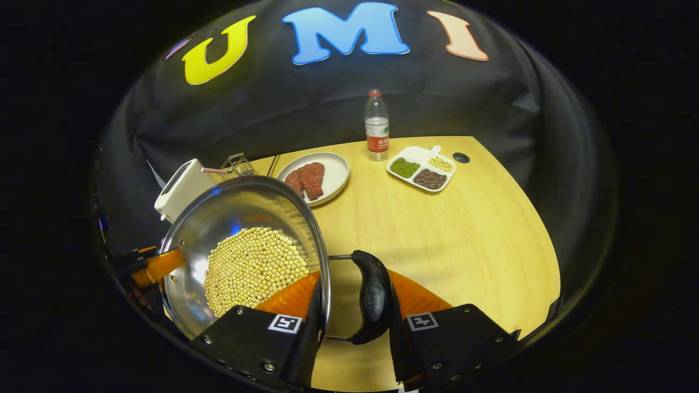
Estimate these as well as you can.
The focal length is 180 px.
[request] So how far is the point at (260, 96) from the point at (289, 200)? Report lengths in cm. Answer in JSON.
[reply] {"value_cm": 47.6}
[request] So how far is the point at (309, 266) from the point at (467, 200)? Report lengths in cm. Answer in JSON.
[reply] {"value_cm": 36.3}
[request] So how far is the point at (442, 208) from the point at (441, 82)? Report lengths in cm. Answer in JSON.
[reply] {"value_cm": 44.4}
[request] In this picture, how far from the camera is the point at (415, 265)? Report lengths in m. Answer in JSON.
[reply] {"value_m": 0.268}
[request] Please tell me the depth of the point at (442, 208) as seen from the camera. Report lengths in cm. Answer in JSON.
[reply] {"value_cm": 33.6}
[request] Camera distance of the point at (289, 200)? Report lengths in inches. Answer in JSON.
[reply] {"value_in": 6.5}
